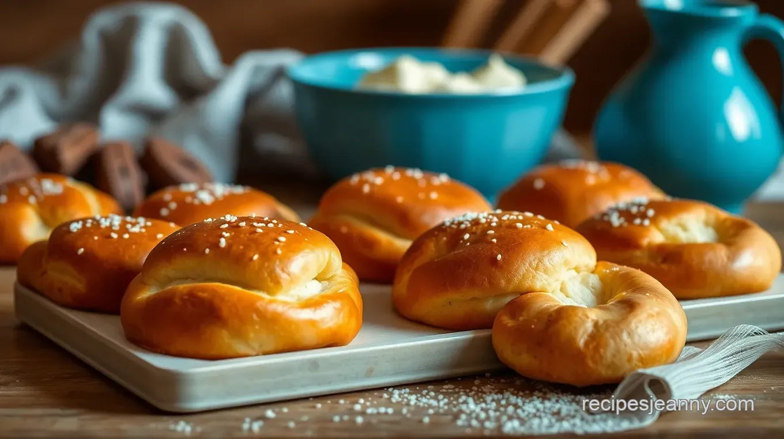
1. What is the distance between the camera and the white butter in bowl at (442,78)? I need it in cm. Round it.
92 centimetres
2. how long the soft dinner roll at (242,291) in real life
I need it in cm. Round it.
10 centimetres
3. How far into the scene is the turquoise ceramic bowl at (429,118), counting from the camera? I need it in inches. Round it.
35 inches
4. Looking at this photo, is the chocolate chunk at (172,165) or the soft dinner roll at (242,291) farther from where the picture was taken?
The chocolate chunk
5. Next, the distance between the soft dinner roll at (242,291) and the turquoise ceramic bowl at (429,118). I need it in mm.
282 millimetres
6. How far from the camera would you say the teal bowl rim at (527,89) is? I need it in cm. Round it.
90 centimetres
